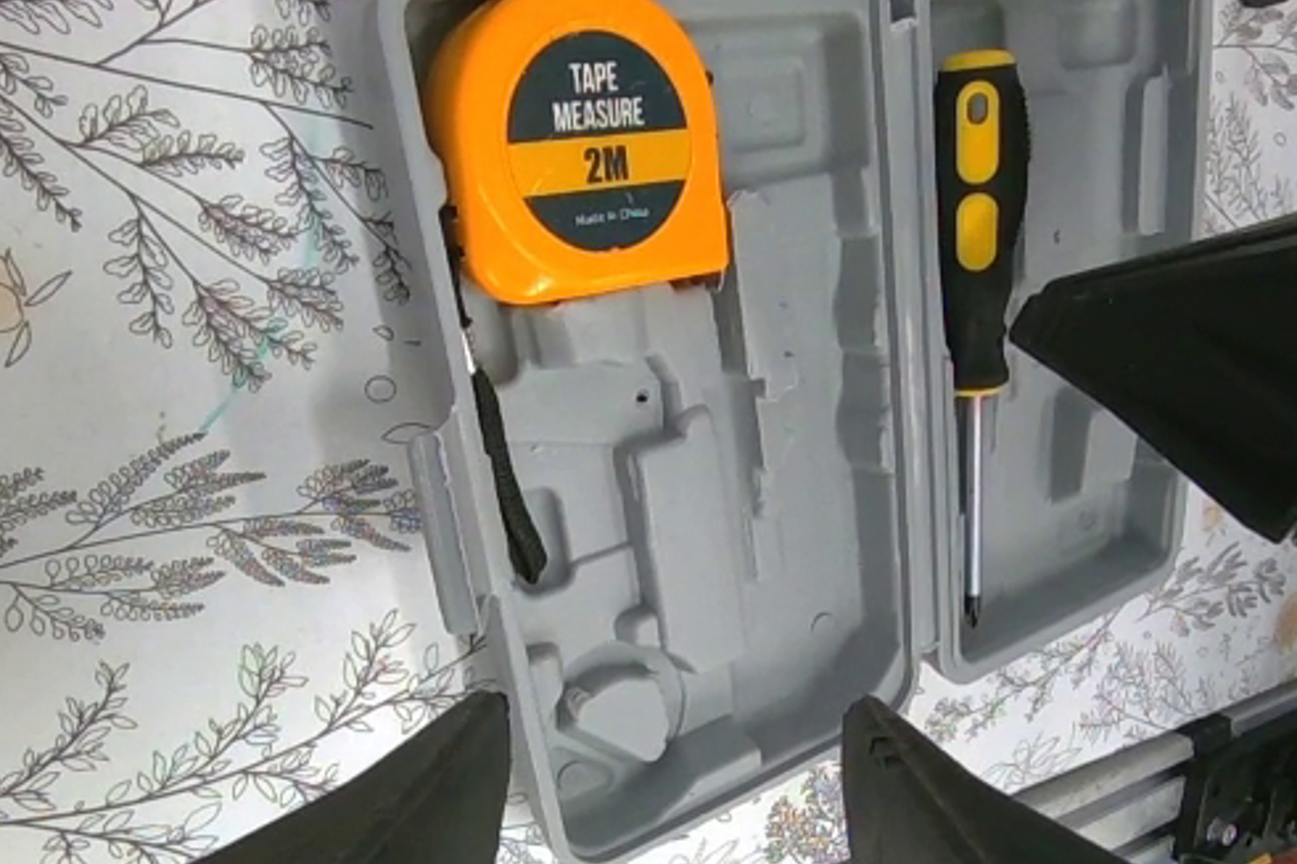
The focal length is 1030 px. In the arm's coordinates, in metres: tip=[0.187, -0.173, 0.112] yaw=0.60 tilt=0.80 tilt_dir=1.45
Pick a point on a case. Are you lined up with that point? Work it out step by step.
Case: at (738, 458)
Where the gripper would land if lowered vertically: (445, 570)
Gap right in the image ≈ 0.078 m
Gap up in the image ≈ 0.015 m
Image right, in the arm's axes = (cos(yaw), sin(yaw)) = (cos(0.60), sin(0.60)) = (0.825, 0.565)
Image up, in the arm's axes = (-sin(yaw), cos(yaw)) = (-0.565, 0.825)
Move = gap right × image right + gap up × image up = 0.078 × (0.825, 0.565) + 0.015 × (-0.565, 0.825) = (0.056, 0.056) m
Goal = tip + move = (0.187, -0.173) + (0.056, 0.056) = (0.243, -0.117) m
Length of the move = √(0.056² + 0.056²) = 0.079 m
Lined up (within 0.02 m)? 0.079 ≥ 0.02, so no
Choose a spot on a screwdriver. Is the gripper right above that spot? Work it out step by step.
Screwdriver: at (981, 107)
Where the gripper would land if lowered vertically: (445, 570)
Gap right in the image ≈ 0.134 m
Gap up in the image ≈ 0.099 m
Image right, in the arm's axes = (cos(yaw), sin(yaw)) = (cos(0.60), sin(0.60)) = (0.825, 0.565)
Image up, in the arm's axes = (-sin(yaw), cos(yaw)) = (-0.565, 0.825)
Move = gap right × image right + gap up × image up = 0.134 × (0.825, 0.565) + 0.099 × (-0.565, 0.825) = (0.055, 0.157) m
Goal = tip + move = (0.187, -0.173) + (0.055, 0.157) = (0.242, -0.016) m
Length of the move = √(0.055² + 0.157²) = 0.166 m
Lined up (within 0.02 m)? 0.166 ≥ 0.02, so no
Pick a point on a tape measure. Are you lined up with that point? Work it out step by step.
Tape measure: at (569, 96)
Where the gripper would land if lowered vertically: (445, 570)
Gap right in the image ≈ 0.025 m
Gap up in the image ≈ 0.092 m
Image right, in the arm's axes = (cos(yaw), sin(yaw)) = (cos(0.60), sin(0.60)) = (0.825, 0.565)
Image up, in the arm's axes = (-sin(yaw), cos(yaw)) = (-0.565, 0.825)
Move = gap right × image right + gap up × image up = 0.025 × (0.825, 0.565) + 0.092 × (-0.565, 0.825) = (-0.031, 0.090) m
Goal = tip + move = (0.187, -0.173) + (-0.031, 0.090) = (0.156, -0.083) m
Length of the move = √((-0.031)² + 0.090²) = 0.095 m
Lined up (within 0.02 m)? 0.095 ≥ 0.02, so no
